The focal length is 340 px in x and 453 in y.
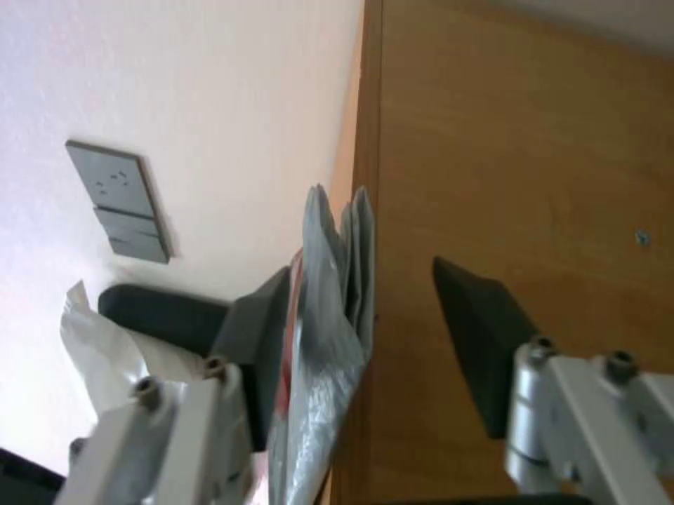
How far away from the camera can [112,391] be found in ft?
1.938

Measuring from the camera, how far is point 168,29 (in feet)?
1.061

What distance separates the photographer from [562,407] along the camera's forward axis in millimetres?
70

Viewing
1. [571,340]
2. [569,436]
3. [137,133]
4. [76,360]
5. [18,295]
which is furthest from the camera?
[18,295]

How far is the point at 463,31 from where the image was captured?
0.256 m

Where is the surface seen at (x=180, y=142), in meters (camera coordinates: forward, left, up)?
(0.411, 0.188, 0.101)

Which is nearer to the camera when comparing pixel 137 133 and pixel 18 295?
pixel 137 133

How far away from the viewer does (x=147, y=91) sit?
1.208 feet

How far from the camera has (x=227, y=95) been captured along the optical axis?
36.4 cm

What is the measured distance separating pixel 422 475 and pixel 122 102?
0.418 meters

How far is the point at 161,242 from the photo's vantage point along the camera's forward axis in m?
0.533

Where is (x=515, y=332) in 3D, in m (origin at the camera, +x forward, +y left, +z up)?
(0.089, -0.047, -0.015)

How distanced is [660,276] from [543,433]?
16.4 centimetres

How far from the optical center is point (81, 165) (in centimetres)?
44.0

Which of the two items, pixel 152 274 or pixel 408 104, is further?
pixel 152 274

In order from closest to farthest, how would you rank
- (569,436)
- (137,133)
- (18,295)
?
1. (569,436)
2. (137,133)
3. (18,295)

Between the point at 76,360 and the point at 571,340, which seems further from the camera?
the point at 76,360

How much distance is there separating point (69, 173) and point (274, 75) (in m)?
0.322

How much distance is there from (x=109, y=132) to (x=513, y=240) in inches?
17.54

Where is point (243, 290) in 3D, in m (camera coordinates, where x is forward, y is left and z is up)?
(0.612, 0.168, -0.048)

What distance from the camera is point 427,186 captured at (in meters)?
0.178

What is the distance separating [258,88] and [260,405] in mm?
316

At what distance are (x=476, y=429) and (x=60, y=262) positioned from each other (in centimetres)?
71.9
